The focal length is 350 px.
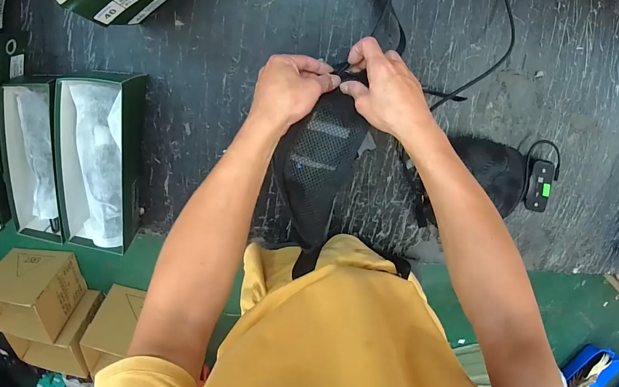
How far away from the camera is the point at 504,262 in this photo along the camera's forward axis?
30.0cm

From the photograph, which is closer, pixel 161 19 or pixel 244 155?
pixel 244 155

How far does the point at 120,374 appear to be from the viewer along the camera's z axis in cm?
21.9

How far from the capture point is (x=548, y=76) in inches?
19.86

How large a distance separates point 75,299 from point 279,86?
180.4 centimetres

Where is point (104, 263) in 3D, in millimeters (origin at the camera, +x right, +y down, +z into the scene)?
(-1037, 333, 1504)

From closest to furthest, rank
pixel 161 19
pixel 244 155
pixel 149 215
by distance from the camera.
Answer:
pixel 244 155, pixel 161 19, pixel 149 215

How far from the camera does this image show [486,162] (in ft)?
1.687

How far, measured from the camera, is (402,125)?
14.39 inches

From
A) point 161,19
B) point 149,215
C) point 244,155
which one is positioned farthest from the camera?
point 149,215

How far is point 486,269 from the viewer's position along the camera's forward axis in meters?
0.308

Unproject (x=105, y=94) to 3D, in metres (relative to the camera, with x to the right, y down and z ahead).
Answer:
(-0.295, -0.153, 0.430)

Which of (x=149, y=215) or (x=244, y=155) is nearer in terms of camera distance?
(x=244, y=155)

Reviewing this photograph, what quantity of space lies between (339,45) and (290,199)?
243 millimetres

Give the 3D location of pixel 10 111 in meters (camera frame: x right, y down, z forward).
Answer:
(-0.507, -0.159, 0.414)

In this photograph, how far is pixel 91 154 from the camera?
46.9 cm

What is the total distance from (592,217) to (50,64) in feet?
3.939

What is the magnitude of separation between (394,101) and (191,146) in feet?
1.114

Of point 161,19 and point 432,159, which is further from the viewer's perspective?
point 161,19

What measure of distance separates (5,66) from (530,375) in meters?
0.812

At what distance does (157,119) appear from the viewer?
0.521 meters

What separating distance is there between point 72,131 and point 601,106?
1.007 metres

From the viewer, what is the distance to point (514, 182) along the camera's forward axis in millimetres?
528
